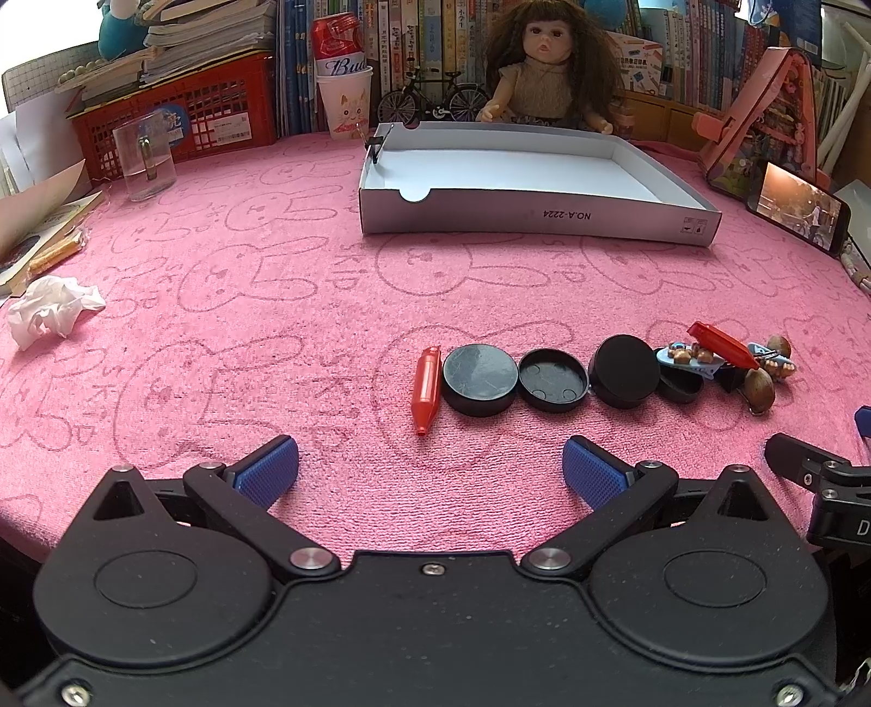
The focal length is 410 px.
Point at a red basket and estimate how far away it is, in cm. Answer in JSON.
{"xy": [237, 87], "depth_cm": 45.4}
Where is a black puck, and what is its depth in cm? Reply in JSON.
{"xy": [624, 366], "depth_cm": 17.0}
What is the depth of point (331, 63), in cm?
41.7
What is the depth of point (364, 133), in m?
0.51
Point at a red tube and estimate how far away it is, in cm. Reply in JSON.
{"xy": [428, 376], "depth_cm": 17.2}
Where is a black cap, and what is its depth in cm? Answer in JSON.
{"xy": [479, 376], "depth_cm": 17.3}
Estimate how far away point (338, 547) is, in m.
0.13
